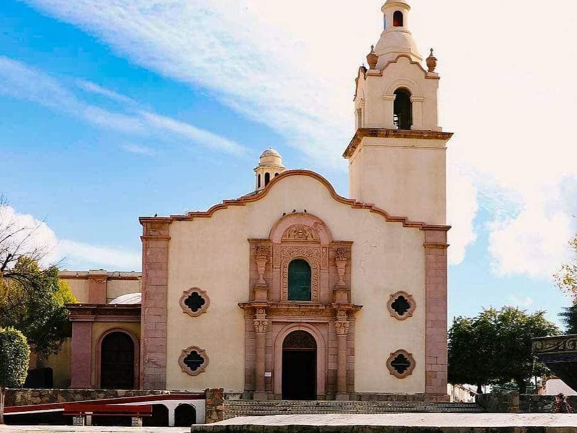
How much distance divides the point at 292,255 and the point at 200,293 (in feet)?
11.2

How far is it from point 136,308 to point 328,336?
686cm

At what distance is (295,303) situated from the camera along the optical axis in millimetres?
32389

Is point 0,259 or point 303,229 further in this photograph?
point 0,259

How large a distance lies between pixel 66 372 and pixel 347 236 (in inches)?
579

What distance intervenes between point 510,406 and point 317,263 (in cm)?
811

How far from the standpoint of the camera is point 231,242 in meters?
32.9

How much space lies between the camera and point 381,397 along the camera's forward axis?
32.0 meters

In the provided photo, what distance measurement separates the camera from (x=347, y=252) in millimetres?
32908

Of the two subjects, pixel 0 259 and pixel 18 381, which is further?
pixel 0 259

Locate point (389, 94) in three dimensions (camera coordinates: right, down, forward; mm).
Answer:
(3986, -4792, 37280)

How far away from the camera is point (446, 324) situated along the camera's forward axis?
108 ft

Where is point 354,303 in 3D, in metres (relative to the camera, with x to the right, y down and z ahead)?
(2.28, 3.00, 32.76)

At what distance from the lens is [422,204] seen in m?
36.6

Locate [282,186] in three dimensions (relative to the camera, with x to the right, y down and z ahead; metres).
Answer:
(-0.22, -1.05, 33.40)

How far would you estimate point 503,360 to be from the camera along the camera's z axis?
42229 millimetres

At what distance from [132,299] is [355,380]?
11623 mm

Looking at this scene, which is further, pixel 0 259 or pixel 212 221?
pixel 0 259

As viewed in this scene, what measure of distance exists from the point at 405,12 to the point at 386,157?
22.9 feet

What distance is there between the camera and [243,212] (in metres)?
33.1

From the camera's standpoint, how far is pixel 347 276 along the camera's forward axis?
32850mm
